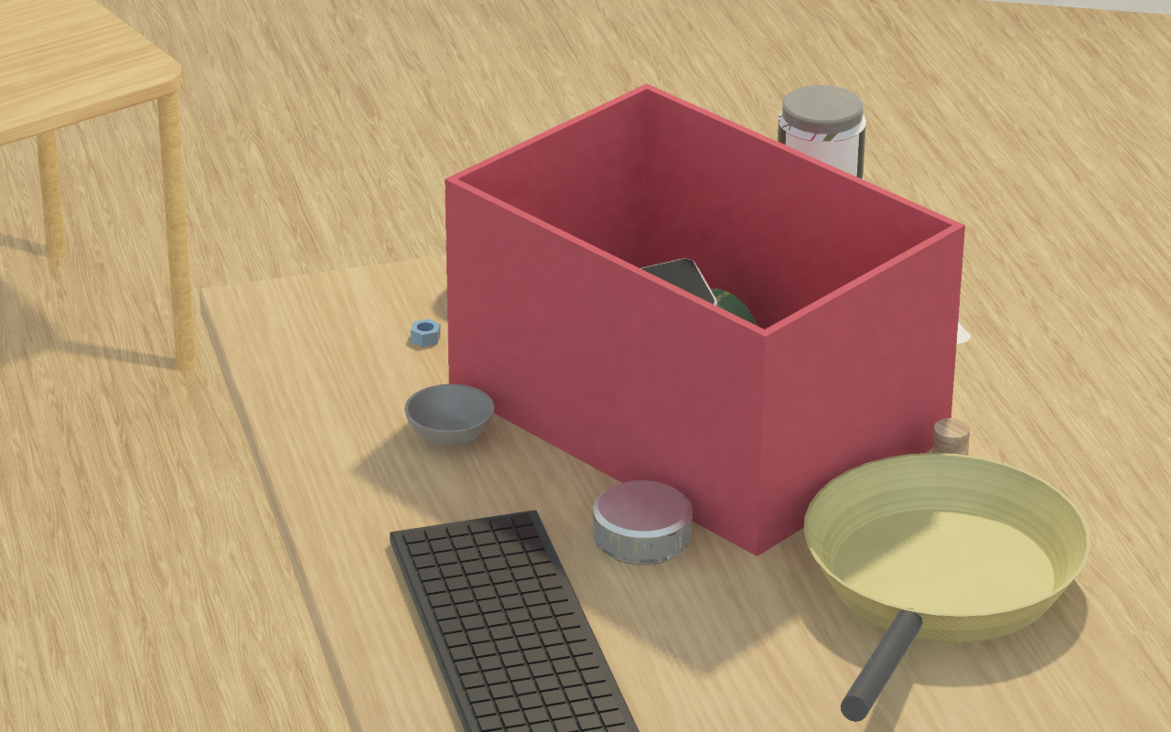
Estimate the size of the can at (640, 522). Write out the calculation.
True size ≈ 8.4 cm
Edge pixels: (593, 522), (692, 522)
Size in pixels = 692 - 593 = 99 px
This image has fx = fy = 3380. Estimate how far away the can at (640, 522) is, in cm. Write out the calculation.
Distance from the camera = focal length · true size / size in pixels = 3380 · 8.4 / 99 = 286.8 cm
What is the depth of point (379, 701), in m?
2.712
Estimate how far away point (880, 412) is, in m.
2.941
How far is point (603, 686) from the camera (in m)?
2.702
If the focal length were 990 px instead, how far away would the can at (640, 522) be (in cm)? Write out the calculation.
Distance from the camera = focal length · true size / size in pixels = 990 · 8.4 / 99 = 84.0 cm
